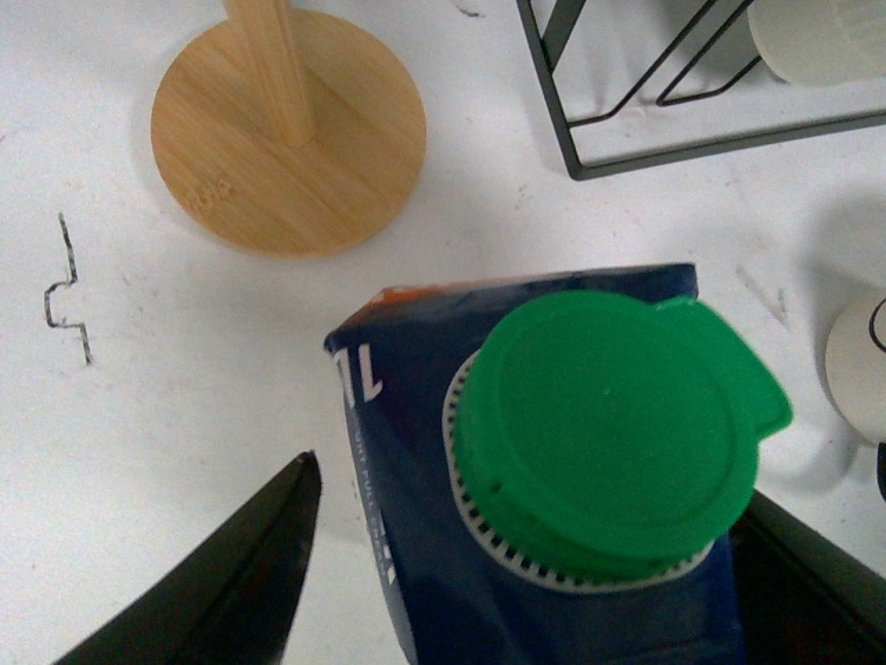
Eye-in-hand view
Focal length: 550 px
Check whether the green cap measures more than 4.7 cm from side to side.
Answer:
no
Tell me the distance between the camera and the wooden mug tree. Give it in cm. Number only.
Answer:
23.2
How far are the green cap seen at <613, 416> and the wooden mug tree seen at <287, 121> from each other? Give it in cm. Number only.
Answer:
21.7
